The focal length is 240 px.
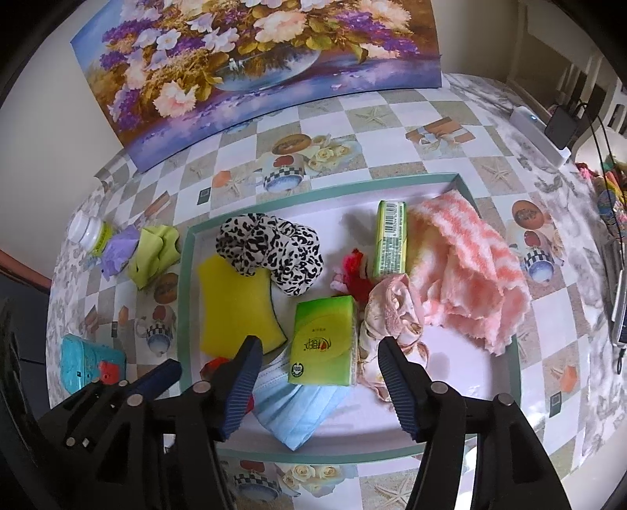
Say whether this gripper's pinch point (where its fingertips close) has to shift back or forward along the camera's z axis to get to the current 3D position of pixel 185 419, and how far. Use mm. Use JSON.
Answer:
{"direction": "back", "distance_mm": 72}

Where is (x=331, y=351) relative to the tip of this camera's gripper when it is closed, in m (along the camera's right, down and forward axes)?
(0.008, 0.014, 0.026)

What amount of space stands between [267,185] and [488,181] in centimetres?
26.6

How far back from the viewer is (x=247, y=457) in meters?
0.155

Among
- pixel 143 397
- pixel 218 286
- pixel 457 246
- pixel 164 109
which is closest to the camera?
pixel 143 397

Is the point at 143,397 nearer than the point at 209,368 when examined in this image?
Yes

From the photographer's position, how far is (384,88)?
29.1 centimetres

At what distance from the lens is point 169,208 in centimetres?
30.2

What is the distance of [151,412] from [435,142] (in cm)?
35.0

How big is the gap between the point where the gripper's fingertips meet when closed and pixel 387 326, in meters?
0.046

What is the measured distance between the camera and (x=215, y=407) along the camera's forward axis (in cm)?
6.8

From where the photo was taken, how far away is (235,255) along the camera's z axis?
0.183 meters

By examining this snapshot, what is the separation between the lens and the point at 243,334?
0.183m

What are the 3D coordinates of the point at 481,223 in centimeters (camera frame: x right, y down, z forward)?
(12.2, -4.0, 14.7)

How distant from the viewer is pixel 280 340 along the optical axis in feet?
0.619

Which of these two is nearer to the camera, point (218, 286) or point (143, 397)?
point (143, 397)

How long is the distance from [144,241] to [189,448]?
1.037ft

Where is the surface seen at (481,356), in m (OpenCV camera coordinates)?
(0.142, 0.070, 0.166)

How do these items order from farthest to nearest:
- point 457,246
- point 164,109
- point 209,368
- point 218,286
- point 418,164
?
point 164,109 > point 418,164 > point 218,286 > point 209,368 > point 457,246

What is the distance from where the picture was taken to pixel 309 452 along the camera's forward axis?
0.164 metres

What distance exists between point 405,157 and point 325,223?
0.129m

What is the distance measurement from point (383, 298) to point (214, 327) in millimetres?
140

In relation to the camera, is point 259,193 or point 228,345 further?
point 259,193

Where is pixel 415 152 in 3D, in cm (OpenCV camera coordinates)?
(11.7, -14.7, 24.3)

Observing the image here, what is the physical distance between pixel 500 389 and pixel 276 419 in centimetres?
19.8

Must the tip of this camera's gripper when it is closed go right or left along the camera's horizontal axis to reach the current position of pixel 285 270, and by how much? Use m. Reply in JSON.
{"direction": "left", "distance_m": 0.026}

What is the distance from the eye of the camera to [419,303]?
0.495 ft
